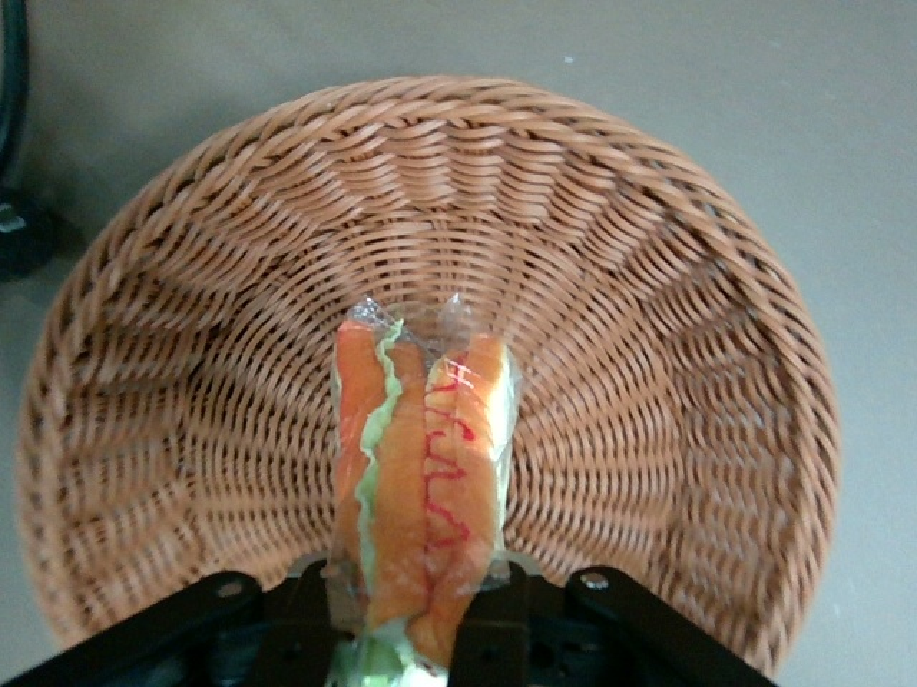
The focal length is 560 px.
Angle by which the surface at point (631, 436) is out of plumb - 89 degrees
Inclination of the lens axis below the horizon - 82 degrees
